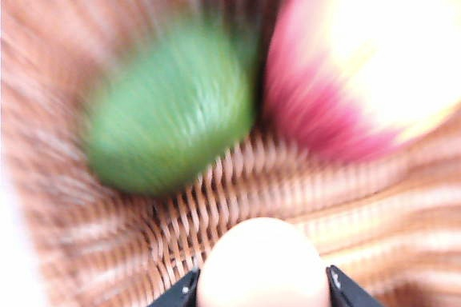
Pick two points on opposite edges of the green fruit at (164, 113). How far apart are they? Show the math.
Real size ~ 9.4 cm
Edges: (96, 175), (258, 30)
Size in pixels = sqrt((258 - 96)**2 + (175 - 30)**2) = 217 px
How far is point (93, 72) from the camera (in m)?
0.17
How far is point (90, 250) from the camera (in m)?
0.15
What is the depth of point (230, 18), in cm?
16.3
